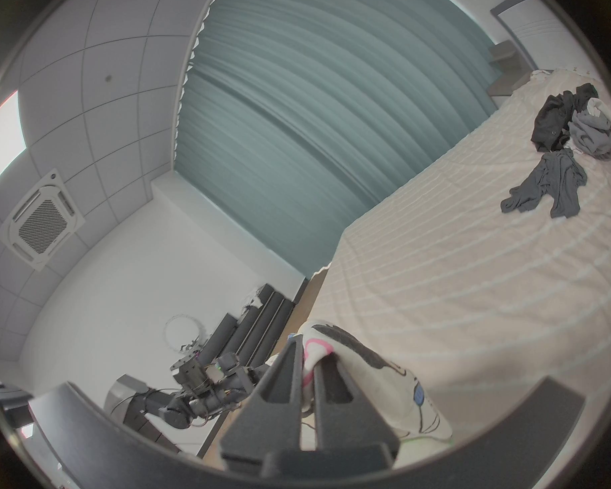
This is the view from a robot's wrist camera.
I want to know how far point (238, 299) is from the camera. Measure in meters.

about 2.344 meters

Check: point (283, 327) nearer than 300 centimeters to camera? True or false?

true

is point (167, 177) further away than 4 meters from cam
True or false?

false

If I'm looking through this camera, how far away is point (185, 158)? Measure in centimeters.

about 206.0 centimeters

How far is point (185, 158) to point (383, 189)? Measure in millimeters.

about 2645 millimeters

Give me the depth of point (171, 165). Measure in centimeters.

about 220.8 centimeters

